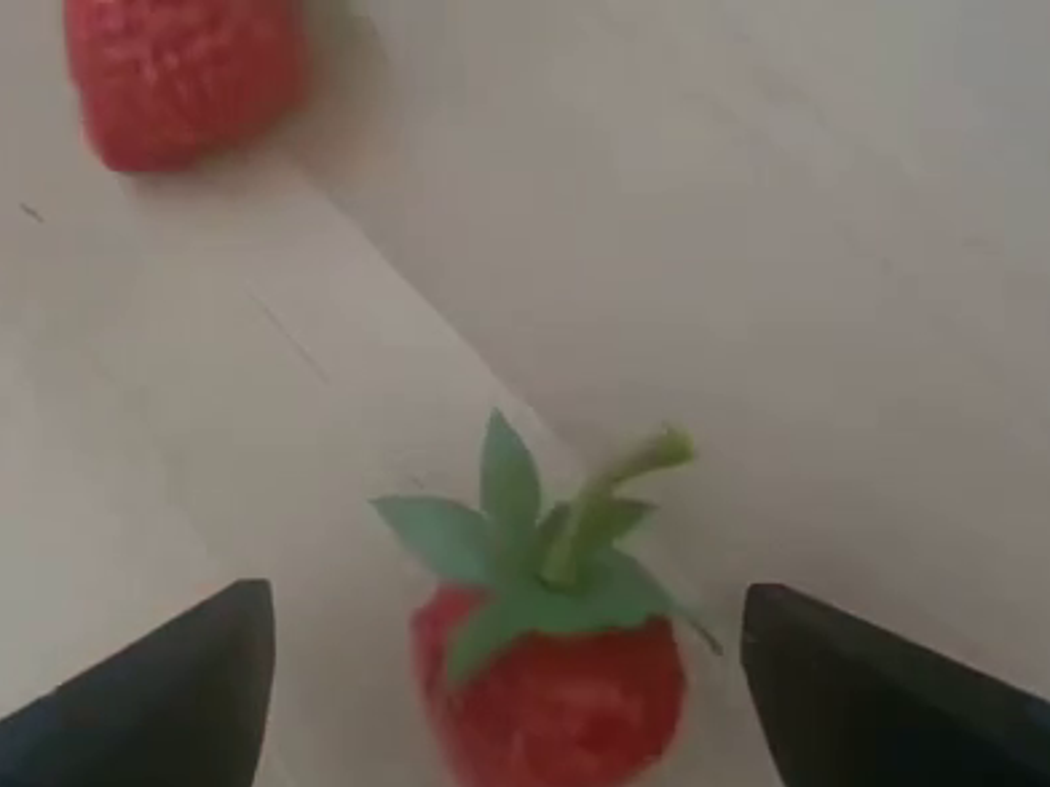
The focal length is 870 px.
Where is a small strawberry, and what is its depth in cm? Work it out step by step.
Pixel: (550, 673)
Endpoints: (418, 610), (667, 618)
Size in pixels = sqrt((667 - 418)^2 + (618 - 610)^2) = 249 px
Physical size: about 2.8 cm
Distance = focal length * physical size / size in pixels = 870 * 2.8 / 249 = 9.8 cm
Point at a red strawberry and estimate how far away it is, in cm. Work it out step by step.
Pixel: (188, 65)
Endpoints: (79, 85), (304, 85)
Size in pixels = 304 - 79 = 225 px
Physical size: about 3.0 cm
Distance = focal length * physical size / size in pixels = 870 * 3.0 / 225 = 11.6 cm
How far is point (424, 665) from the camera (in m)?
0.101
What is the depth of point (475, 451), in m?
0.122
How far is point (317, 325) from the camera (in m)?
0.126
